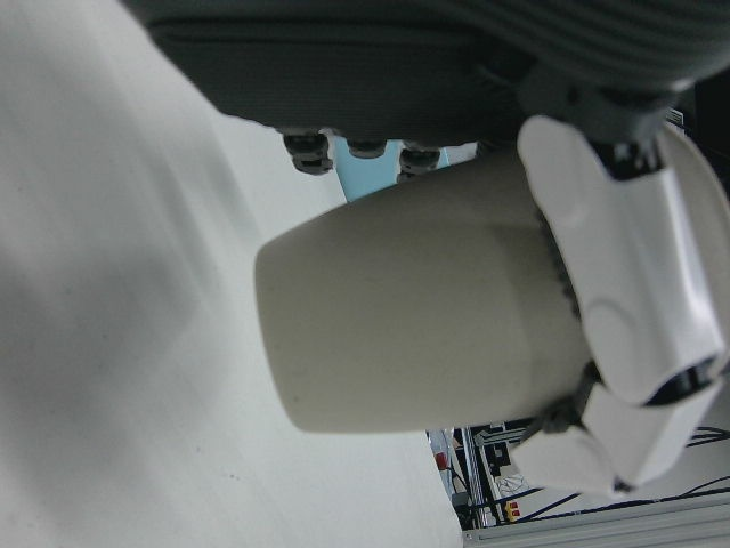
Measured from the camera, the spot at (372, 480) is 16.8 in away.
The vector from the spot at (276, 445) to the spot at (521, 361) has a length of 7.9 in.
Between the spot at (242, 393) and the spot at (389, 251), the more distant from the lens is the spot at (242, 393).
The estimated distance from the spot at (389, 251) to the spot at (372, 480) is 14.1 in.
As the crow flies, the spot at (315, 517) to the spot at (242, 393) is 3.9 in.
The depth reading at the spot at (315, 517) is 11.9 in.
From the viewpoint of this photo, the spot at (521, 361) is 4.3 in away.
